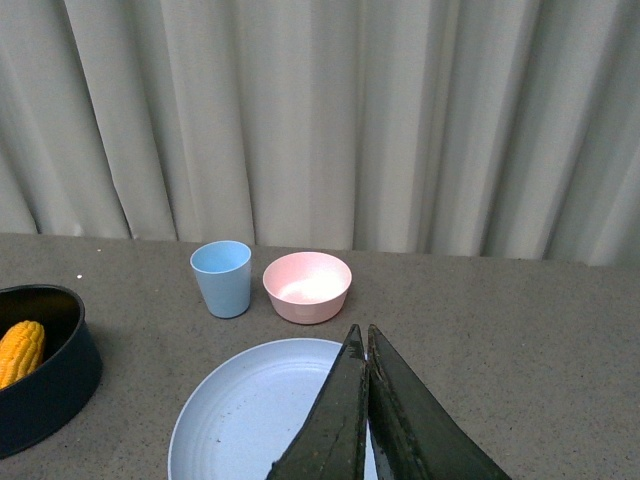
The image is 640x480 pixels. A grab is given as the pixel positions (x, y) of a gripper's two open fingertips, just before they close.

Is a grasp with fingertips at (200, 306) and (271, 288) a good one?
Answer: No

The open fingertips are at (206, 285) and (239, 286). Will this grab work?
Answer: No

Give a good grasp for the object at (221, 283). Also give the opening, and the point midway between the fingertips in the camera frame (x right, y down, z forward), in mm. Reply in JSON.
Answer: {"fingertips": [[191, 293], [260, 278]], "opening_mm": 90, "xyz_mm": [-121, 53, 515]}

